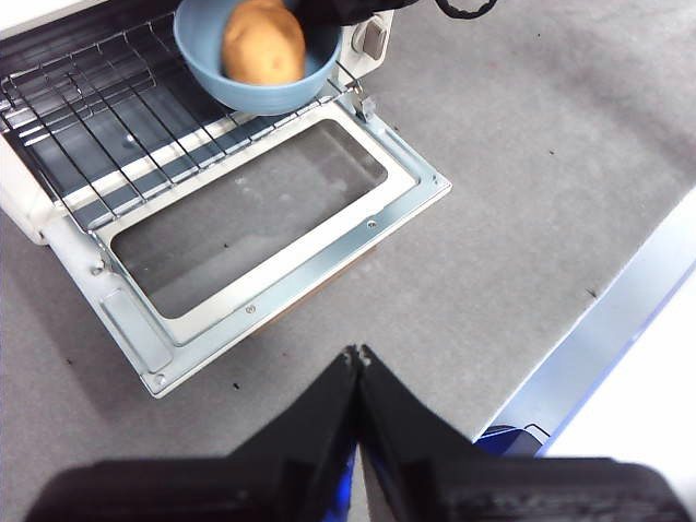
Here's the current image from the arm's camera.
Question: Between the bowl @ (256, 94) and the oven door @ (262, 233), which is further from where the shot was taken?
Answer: the oven door

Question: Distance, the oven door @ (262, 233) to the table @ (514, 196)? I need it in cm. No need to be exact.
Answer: 25 centimetres

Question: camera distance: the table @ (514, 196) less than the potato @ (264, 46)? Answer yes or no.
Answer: no

